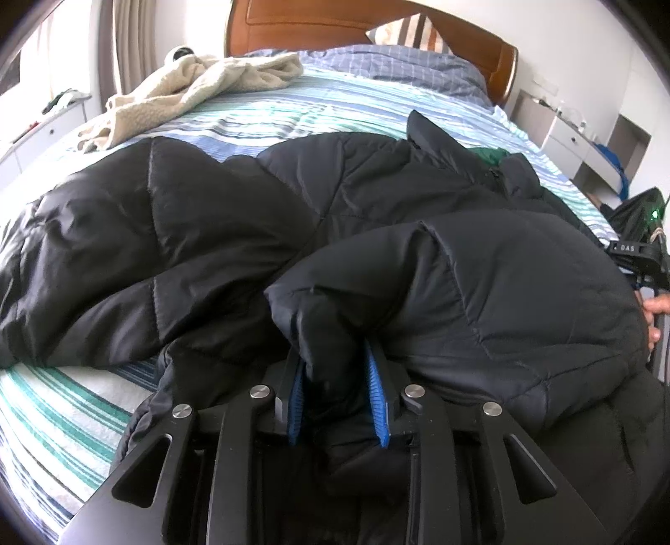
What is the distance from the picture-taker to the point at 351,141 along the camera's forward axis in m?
0.21

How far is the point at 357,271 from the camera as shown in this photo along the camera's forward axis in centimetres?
10.5

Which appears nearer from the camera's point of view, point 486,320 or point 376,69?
point 486,320

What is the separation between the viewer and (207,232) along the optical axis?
12.1cm

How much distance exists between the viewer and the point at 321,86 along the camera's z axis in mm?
570

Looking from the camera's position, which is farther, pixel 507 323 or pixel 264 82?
pixel 264 82

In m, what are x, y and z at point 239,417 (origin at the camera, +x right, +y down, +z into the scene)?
(-0.026, 0.038, 0.061)

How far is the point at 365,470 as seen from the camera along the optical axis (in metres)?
0.07

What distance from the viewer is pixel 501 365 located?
0.10m

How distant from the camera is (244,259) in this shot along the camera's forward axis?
0.12m

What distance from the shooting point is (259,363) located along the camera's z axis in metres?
0.11

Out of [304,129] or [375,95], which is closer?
[304,129]

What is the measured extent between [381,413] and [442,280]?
6.7cm

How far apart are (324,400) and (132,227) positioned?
0.13 meters

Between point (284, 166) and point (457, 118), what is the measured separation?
0.73m

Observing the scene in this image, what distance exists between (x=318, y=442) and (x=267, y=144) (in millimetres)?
266

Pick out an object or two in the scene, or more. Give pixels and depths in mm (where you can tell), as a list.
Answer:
- cream blanket [196, 92]: 308 mm
- black jacket [201, 234]: 119 mm
- headboard [335, 25]
- collar [435, 134]: 234 mm
- striped bed [292, 112]: 340 mm

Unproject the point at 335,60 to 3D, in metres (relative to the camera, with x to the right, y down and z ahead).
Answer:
(0.010, -1.054, 0.930)
